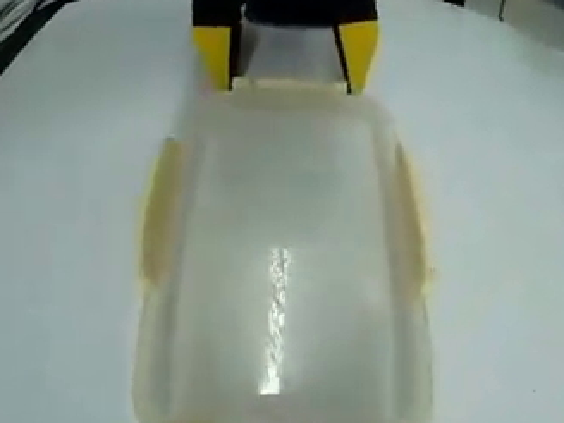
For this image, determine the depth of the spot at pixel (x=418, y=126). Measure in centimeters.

19.9 centimeters

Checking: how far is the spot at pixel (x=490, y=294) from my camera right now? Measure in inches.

5.7 inches

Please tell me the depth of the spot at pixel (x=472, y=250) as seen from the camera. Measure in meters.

0.157 meters

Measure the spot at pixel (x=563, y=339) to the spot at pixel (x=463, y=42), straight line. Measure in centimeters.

25.5 centimeters

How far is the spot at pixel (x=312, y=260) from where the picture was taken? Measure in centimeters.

15.0 centimeters

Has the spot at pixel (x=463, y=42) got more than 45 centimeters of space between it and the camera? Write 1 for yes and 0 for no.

0

